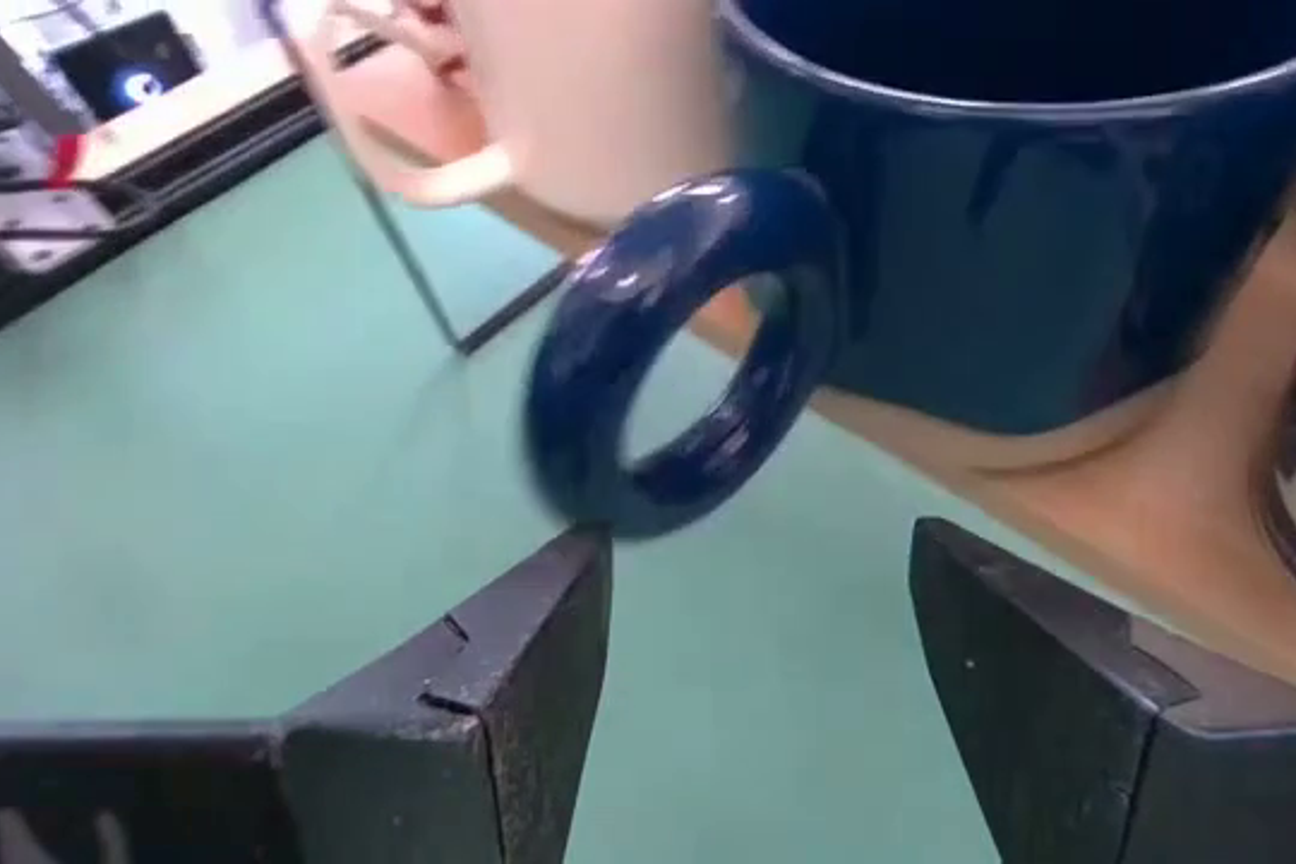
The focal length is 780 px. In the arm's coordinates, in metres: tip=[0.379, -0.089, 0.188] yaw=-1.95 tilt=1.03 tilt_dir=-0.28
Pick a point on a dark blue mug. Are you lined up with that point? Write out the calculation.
Dark blue mug: at (1047, 217)
Where the gripper would land if it went straight down: (831, 843)
Offset right in the image ≈ 0.040 m
Offset up in the image ≈ 0.035 m
Image right, in the arm's axes = (cos(yaw), sin(yaw)) = (cos(-1.95), sin(-1.95)) = (-0.370, -0.929)
Image up, in the arm's axes = (-sin(yaw), cos(yaw)) = (0.929, -0.370)
Move = offset right * image right + offset up * image up = 0.040 * (-0.370, -0.929) + 0.035 * (0.929, -0.370) = (0.018, -0.050) m
Target = tip + move = (0.379, -0.089) + (0.018, -0.050) = (0.397, -0.139) m
Length of the move = sqrt(0.018^2 + (-0.050)^2) = 0.053 m
Lined up (within 0.02 m)? 0.053 >= 0.02, so no
